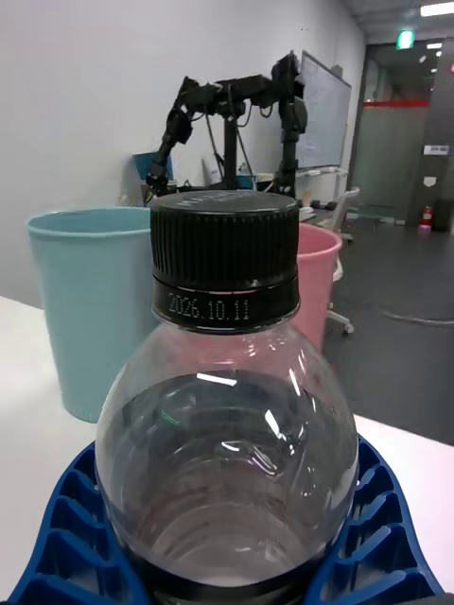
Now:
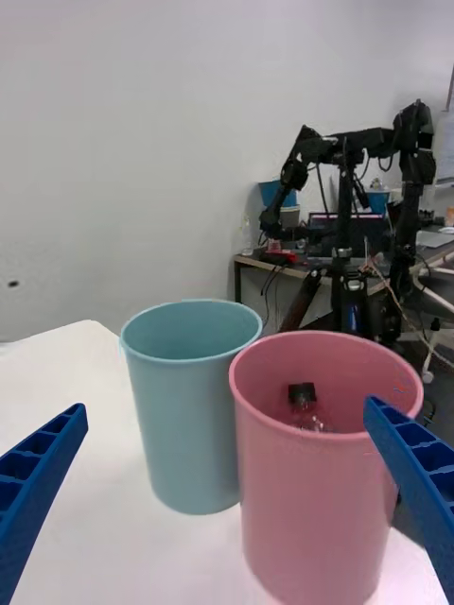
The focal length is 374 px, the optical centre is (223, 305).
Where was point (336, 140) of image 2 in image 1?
[220, 87]
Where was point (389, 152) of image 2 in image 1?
[269, 101]
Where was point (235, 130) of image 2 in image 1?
[107, 97]
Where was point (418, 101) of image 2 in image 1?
[291, 53]
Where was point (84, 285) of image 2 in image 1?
out of view
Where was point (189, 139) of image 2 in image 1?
[56, 99]
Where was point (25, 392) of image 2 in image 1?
out of view
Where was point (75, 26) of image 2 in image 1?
out of view
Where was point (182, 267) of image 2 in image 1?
hidden
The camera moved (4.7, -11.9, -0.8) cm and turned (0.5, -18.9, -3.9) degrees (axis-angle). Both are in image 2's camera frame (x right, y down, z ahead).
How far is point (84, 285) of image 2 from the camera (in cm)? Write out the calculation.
Match in image 1: out of view, so can't triangulate
Depth by eye ≈ 151.2 cm
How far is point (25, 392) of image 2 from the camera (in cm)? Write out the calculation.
Match in image 1: out of view, so can't triangulate
Depth by eye ≈ 70.1 cm
